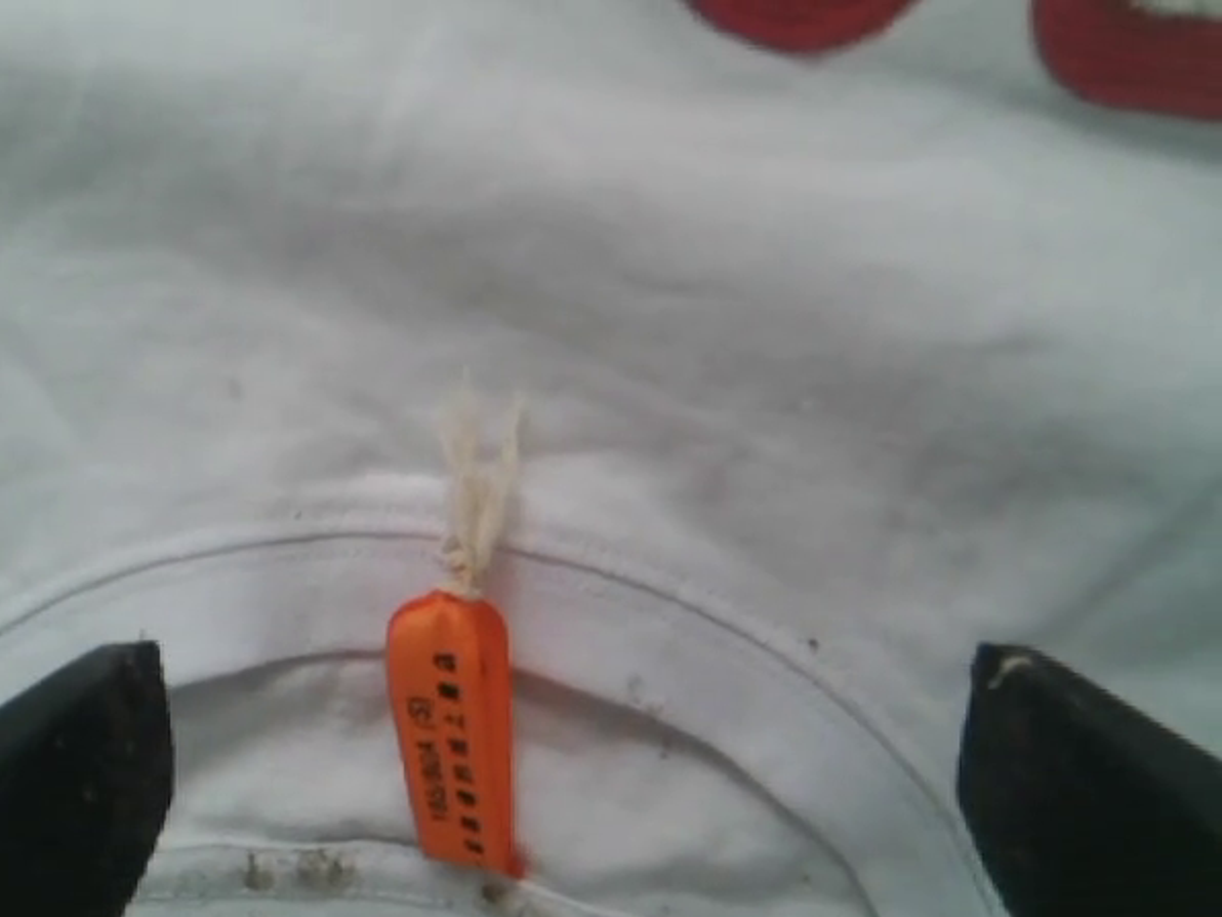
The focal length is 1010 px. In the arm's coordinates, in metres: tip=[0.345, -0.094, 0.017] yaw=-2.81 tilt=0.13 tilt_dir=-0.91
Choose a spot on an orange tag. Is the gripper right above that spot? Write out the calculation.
Orange tag: pixel (450, 655)
Where the gripper would land: (581, 622)
Gap right in the image ≈ -0.016 m
Gap up in the image ≈ 0.002 m
Image right, in the arm's axes = (cos(yaw), sin(yaw)) = (cos(-2.81), sin(-2.81)) = (-0.946, -0.326)
Image up, in the arm's axes = (-sin(yaw), cos(yaw)) = (0.326, -0.946)
Move = gap right × image right + gap up × image up = -0.016 × (-0.946, -0.326) + 0.002 × (0.326, -0.946) = (0.016, 0.003) m
Goal = tip + move = (0.345, -0.094) + (0.016, 0.003) = (0.361, -0.091) m
Distance to move = √(0.016² + 0.003²) = 0.016 m
Lined up (within 0.02 m)? 0.016 < 0.02, so yes
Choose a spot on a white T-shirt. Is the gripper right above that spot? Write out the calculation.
White T-shirt: pixel (856, 327)
Where the gripper would land: (581, 622)
Gap right in the image ≈ 0.036 m
Gap up in the image ≈ 0.044 m
Image right, in the arm's axes = (cos(yaw), sin(yaw)) = (cos(-2.81), sin(-2.81)) = (-0.946, -0.326)
Image up, in the arm's axes = (-sin(yaw), cos(yaw)) = (0.326, -0.946)
Move = gap right × image right + gap up × image up = 0.036 × (-0.946, -0.326) + 0.044 × (0.326, -0.946) = (-0.020, -0.053) m
Goal = tip + move = (0.345, -0.094) + (-0.020, -0.053) = (0.325, -0.147) m
Distance to move = √((-0.020)² + (-0.053)²) = 0.057 m
Lined up (within 0.02 m)? 0.057 ≥ 0.02, so no
